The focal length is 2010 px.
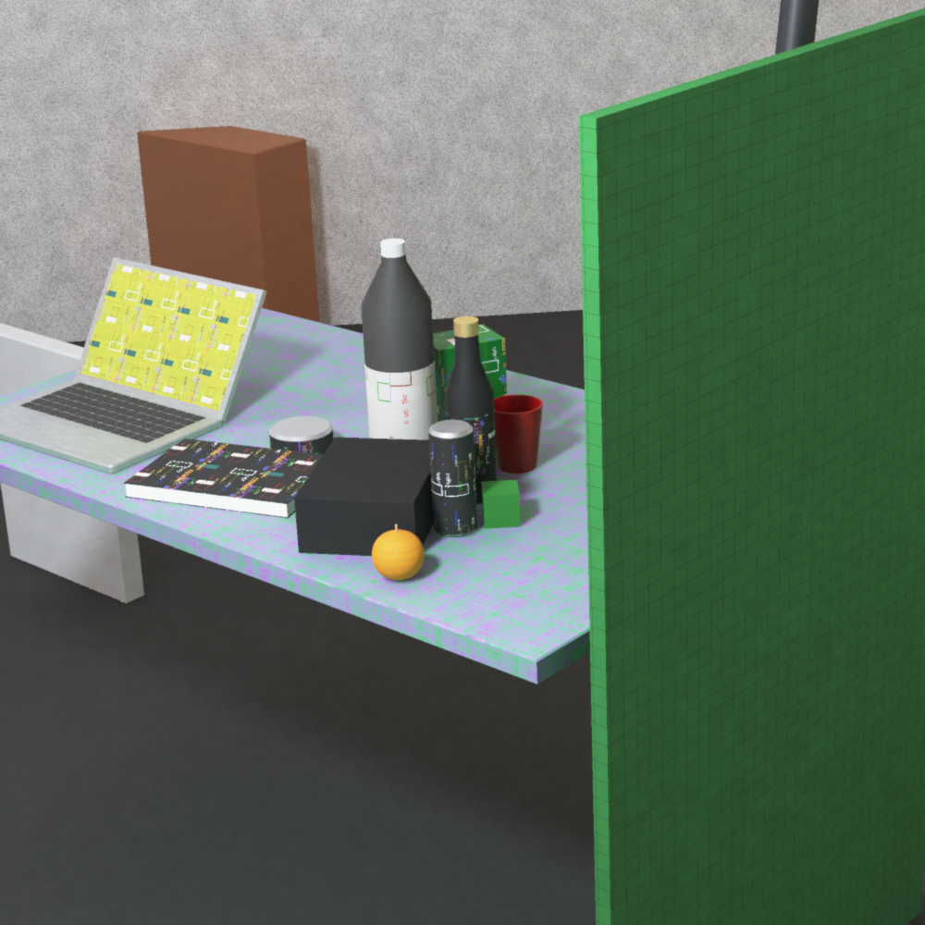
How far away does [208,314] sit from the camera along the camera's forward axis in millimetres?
2831

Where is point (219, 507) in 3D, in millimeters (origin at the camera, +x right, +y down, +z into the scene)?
(-304, 56, 2514)

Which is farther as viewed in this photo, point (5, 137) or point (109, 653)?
point (5, 137)

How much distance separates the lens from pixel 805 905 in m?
2.484

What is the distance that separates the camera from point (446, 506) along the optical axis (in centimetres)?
238.7

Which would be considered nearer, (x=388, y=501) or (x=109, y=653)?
(x=388, y=501)

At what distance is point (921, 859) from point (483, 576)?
835mm

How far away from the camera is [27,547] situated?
3.914 m

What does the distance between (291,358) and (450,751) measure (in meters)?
0.684

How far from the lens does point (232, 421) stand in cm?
279.8

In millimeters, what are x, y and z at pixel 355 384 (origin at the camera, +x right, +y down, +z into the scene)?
(-155, -114, 2915)

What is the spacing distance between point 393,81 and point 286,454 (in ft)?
8.384

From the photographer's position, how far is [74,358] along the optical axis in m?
3.606

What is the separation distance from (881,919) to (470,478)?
0.852 meters

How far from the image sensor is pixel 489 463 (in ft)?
8.146

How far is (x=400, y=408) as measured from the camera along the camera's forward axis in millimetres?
2512

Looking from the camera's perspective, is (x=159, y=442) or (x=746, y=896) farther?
(x=159, y=442)
